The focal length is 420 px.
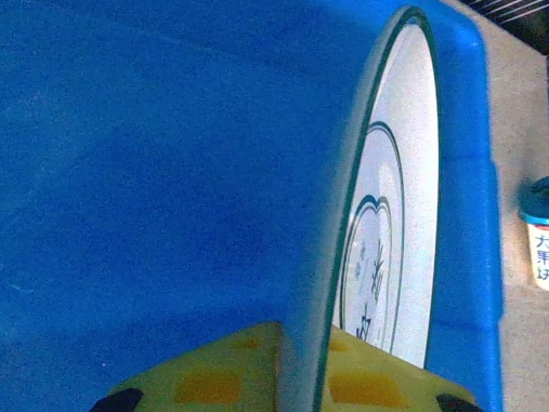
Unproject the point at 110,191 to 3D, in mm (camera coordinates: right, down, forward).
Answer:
(-74, -6, 192)

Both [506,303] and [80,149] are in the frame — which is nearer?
[80,149]

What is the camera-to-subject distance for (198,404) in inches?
2.45

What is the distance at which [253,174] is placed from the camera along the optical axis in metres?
0.241

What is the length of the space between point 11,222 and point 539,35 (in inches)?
24.36

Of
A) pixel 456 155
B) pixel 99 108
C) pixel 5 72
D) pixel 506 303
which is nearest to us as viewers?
pixel 5 72

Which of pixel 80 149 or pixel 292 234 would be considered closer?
pixel 80 149

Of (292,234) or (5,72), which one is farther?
(292,234)

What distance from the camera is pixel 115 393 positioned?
0.064m

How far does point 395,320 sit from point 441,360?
0.296ft

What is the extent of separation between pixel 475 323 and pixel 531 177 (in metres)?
0.366

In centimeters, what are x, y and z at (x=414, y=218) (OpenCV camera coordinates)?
(5.9, 0.5, 17.6)

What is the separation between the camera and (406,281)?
178 millimetres

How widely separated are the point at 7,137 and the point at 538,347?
579 mm

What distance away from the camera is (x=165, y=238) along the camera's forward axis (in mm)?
208

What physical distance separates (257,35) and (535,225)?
38.9 centimetres

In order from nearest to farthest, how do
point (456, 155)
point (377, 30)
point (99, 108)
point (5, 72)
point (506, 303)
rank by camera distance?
point (5, 72) → point (99, 108) → point (377, 30) → point (456, 155) → point (506, 303)

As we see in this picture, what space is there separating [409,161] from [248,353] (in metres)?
0.111

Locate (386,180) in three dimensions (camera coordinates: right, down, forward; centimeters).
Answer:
(3.9, -0.9, 14.7)

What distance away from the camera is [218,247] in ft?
0.739

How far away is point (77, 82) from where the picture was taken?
0.184 meters

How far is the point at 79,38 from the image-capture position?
0.184 meters

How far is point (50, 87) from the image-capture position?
0.581ft
